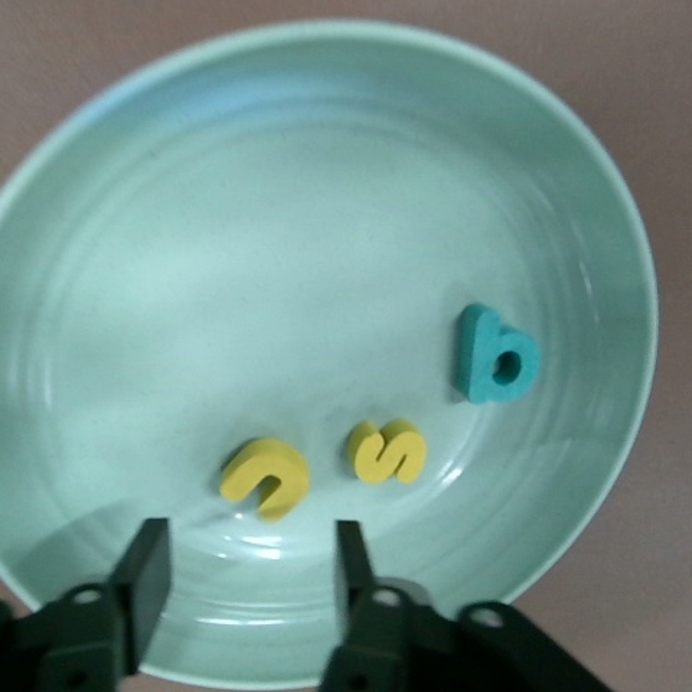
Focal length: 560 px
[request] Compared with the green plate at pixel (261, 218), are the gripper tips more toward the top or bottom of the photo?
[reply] Bottom
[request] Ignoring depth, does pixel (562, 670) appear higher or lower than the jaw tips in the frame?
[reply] Lower
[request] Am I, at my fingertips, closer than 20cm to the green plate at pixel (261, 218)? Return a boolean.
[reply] True
